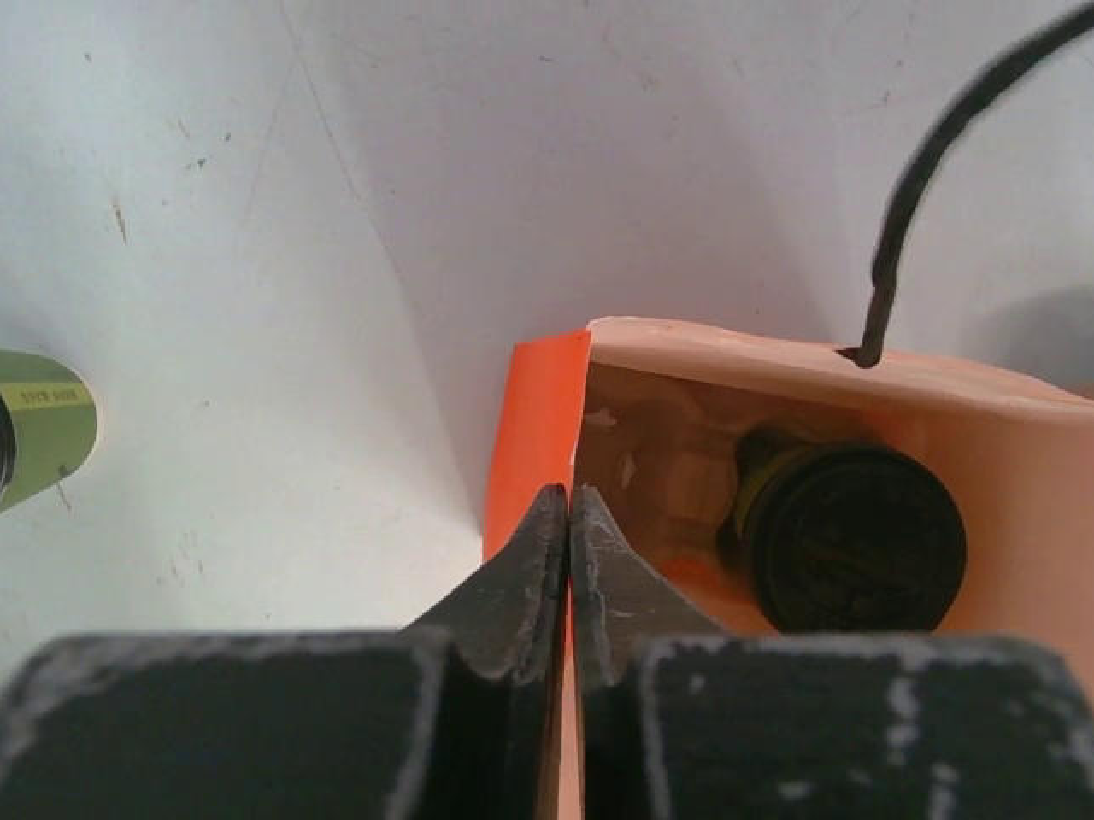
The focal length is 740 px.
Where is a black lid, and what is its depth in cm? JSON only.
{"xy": [852, 525], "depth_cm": 29.5}
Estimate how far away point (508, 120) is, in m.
0.387
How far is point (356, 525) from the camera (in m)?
0.397
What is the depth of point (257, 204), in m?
0.374
